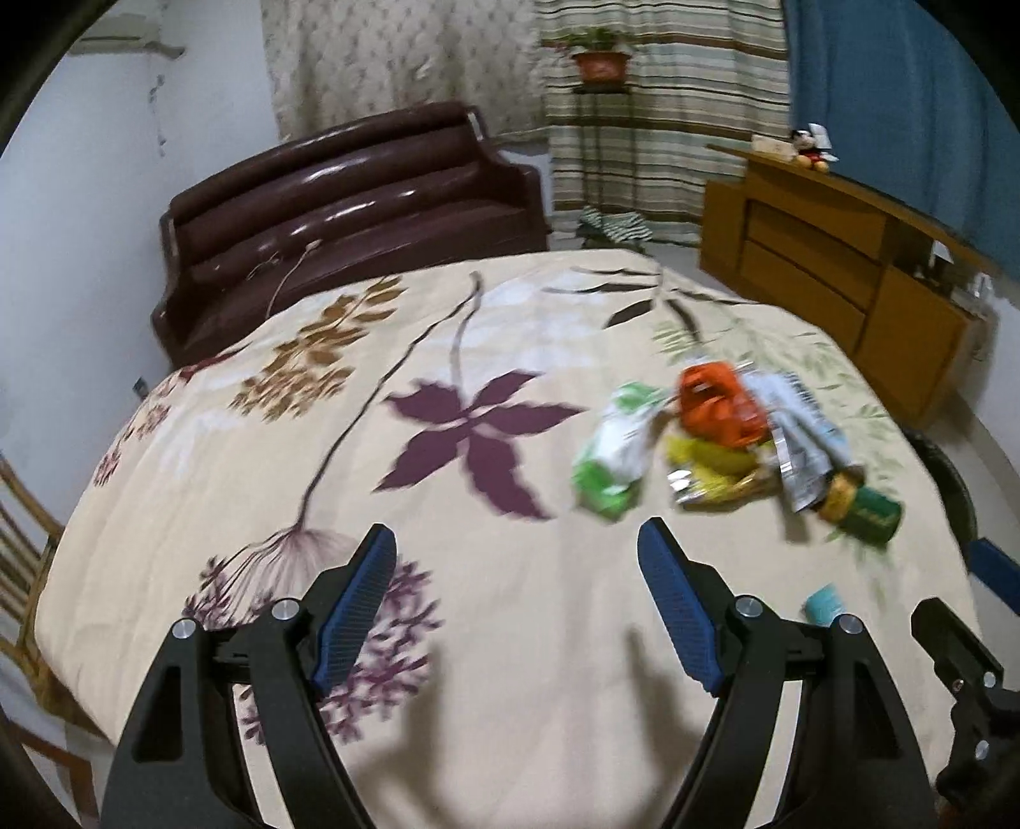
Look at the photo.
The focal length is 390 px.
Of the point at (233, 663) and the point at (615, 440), the point at (615, 440) is lower.
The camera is 0.17 meters above the table.
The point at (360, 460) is 0.00 meters above the table.
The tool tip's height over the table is 0.05 meters.
